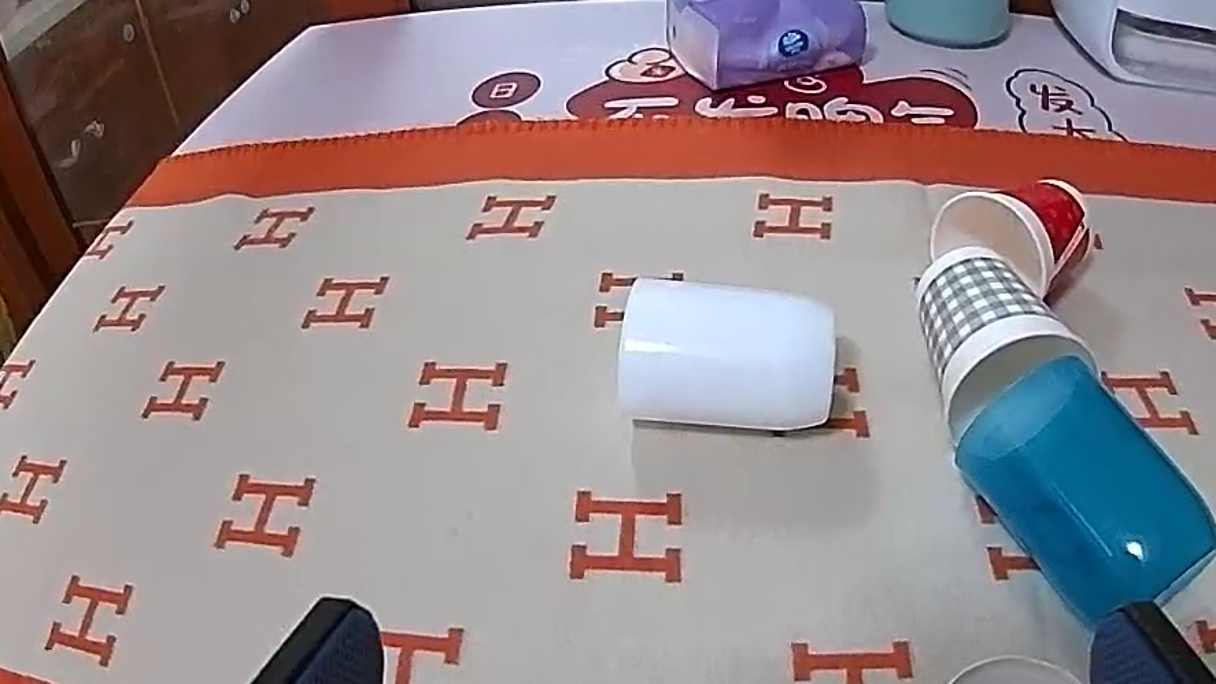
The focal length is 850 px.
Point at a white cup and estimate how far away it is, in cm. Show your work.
Pixel: (728, 354)
Endpoints: (620, 348), (836, 364)
Apparent size = sqrt((836 - 620)**2 + (364 - 348)**2) = 217 px
Real size ~ 9.1 cm
Distance = focal length * real size / apparent size = 850 * 9.1 / 217 = 35.6 cm
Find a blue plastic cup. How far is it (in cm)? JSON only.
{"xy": [1087, 491], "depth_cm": 29.8}
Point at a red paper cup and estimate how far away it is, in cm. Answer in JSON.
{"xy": [1026, 230], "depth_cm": 39.3}
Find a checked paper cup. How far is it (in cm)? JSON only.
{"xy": [978, 306], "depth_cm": 35.8}
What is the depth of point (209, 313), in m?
0.451
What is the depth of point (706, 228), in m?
0.497
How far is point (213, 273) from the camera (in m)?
0.479
